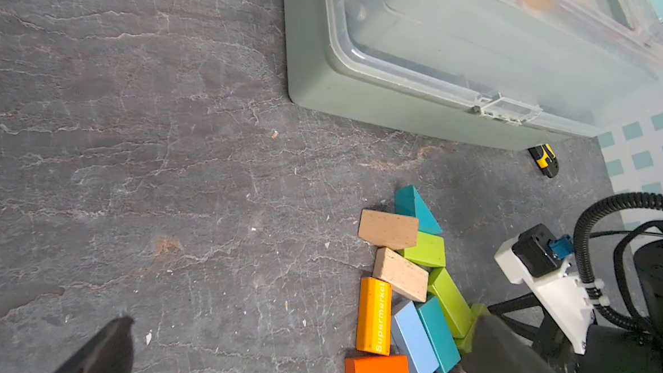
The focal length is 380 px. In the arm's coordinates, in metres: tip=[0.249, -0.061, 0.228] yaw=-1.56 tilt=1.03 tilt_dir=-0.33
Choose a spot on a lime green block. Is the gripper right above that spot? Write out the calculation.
Lime green block: pixel (441, 285)
Where the gripper would land: (150, 339)
Offset right in the picture ~ 0.284 m
Offset up in the picture ~ 0.047 m
Picture right, in the arm's axes = (cos(yaw), sin(yaw)) = (cos(-1.56), sin(-1.56)) = (0.011, -1.000)
Picture up, in the arm's axes = (-sin(yaw), cos(yaw)) = (1.000, 0.011)
Move = offset right * picture right + offset up * picture up = 0.284 * (0.011, -1.000) + 0.047 * (1.000, 0.011) = (0.050, -0.283) m
Target = tip + move = (0.249, -0.061) + (0.050, -0.283) = (0.299, -0.344) m
Distance to move = sqrt(0.050**2 + (-0.283)**2) = 0.287 m
Lined up (within 0.02 m)? 0.287 >= 0.02, so no
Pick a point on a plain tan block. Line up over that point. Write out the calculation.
Plain tan block: pixel (389, 230)
Where the gripper would land: (150, 339)
Offset right in the picture ~ 0.211 m
Offset up in the picture ~ 0.091 m
Picture right, in the arm's axes = (cos(yaw), sin(yaw)) = (cos(-1.56), sin(-1.56)) = (0.011, -1.000)
Picture up, in the arm's axes = (-sin(yaw), cos(yaw)) = (1.000, 0.011)
Move = offset right * picture right + offset up * picture up = 0.211 * (0.011, -1.000) + 0.091 * (1.000, 0.011) = (0.093, -0.210) m
Target = tip + move = (0.249, -0.061) + (0.093, -0.210) = (0.342, -0.271) m
Distance to move = sqrt(0.093**2 + (-0.210)**2) = 0.230 m
Lined up already (within 0.02 m)? 0.230 >= 0.02, so no
